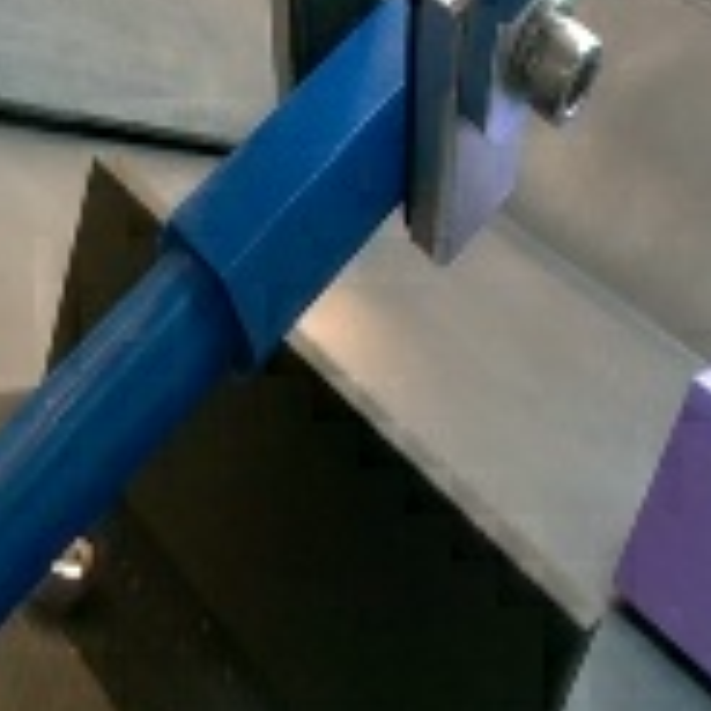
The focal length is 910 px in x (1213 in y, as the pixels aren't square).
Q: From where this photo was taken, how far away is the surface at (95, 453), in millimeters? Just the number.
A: 121
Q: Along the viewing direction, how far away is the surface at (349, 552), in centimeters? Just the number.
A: 14.6
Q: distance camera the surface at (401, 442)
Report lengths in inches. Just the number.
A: 5.6
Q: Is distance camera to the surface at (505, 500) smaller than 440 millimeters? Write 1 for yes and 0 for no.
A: 1
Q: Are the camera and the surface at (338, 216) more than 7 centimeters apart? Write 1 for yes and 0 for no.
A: 1
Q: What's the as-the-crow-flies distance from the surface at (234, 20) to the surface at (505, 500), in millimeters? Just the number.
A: 254
